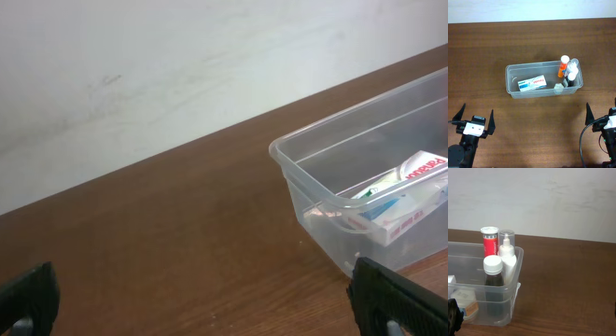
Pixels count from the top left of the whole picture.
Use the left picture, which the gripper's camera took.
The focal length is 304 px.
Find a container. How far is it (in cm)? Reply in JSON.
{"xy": [300, 153], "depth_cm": 32.1}
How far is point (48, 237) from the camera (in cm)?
48.9
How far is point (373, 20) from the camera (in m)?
0.604
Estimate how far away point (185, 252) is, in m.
0.361
